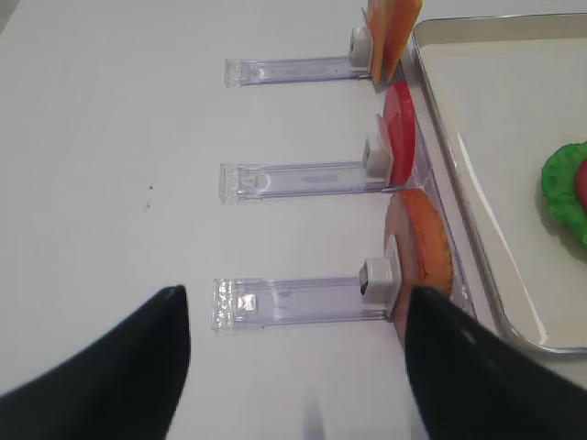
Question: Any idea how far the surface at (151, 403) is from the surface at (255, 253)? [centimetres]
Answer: 27.0 cm

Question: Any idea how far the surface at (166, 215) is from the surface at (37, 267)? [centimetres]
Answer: 10.9 cm

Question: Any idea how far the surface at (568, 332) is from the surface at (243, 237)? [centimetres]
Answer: 24.3 cm

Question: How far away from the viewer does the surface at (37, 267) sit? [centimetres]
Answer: 37.0 cm

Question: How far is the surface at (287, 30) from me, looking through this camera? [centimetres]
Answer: 53.8 cm

